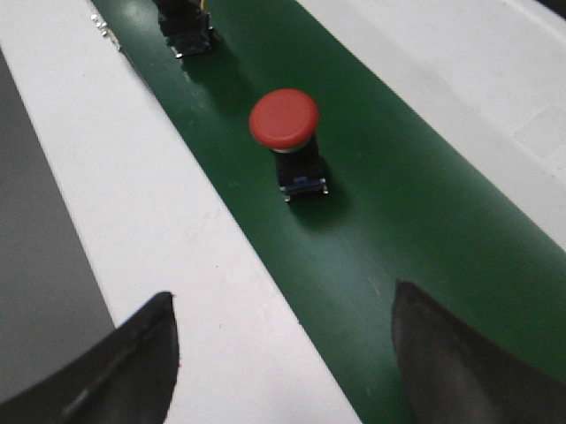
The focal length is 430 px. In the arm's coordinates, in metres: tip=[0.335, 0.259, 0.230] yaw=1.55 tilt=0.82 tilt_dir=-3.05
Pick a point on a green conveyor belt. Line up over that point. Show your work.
Green conveyor belt: at (409, 212)
Going straight down, the gripper lands at: (328, 379)
Error right in the picture ≈ 0.060 m
Error up in the picture ≈ 0.091 m
Picture right, in the arm's axes = (cos(yaw), sin(yaw)) = (cos(1.55), sin(1.55)) = (0.021, 1.000)
Picture up, in the arm's axes = (-sin(yaw), cos(yaw)) = (-1.000, 0.021)
Move = error right · picture right + error up · picture up = 0.060 · (0.021, 1.000) + 0.091 · (-1.000, 0.021) = (-0.090, 0.062) m
New position = tip + move = (0.335, 0.259) + (-0.090, 0.062) = (0.245, 0.321) m
Length of the move = √((-0.090)² + 0.062²) = 0.109 m
Lined up before moving (within 0.02 m)? 0.109 ≥ 0.02, so no
